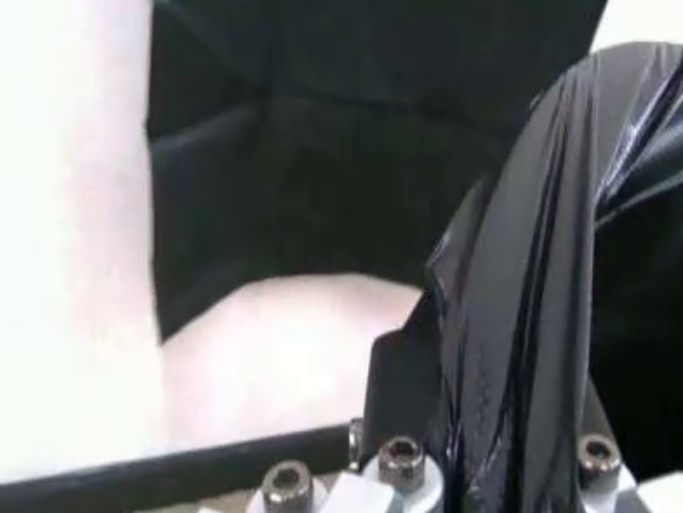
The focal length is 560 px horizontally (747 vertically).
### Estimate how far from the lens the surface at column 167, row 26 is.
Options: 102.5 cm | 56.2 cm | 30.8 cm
30.8 cm

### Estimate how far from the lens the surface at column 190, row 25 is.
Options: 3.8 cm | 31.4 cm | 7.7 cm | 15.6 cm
31.4 cm

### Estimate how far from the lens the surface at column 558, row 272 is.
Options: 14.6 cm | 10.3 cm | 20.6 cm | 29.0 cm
10.3 cm

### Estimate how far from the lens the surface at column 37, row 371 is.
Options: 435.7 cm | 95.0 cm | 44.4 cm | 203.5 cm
44.4 cm

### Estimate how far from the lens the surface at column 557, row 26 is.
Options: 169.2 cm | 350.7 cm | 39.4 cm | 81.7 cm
39.4 cm

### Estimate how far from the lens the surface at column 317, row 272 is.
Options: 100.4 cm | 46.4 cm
46.4 cm

